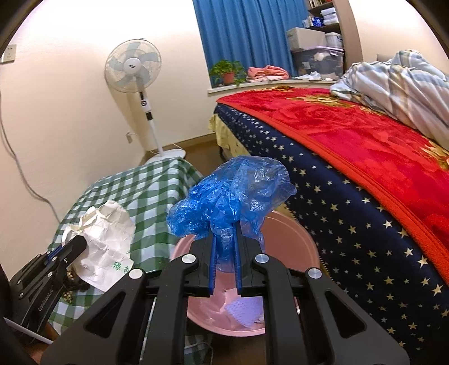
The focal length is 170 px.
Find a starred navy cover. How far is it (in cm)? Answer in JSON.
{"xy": [345, 231], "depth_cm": 16.7}
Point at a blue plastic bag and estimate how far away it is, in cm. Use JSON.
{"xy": [247, 186], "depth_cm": 12.6}
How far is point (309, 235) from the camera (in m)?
0.262
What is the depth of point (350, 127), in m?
0.261
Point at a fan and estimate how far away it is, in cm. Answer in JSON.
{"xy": [133, 65], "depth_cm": 86.1}
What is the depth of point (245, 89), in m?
1.468
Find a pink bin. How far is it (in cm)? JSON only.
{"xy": [289, 242], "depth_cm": 31.0}
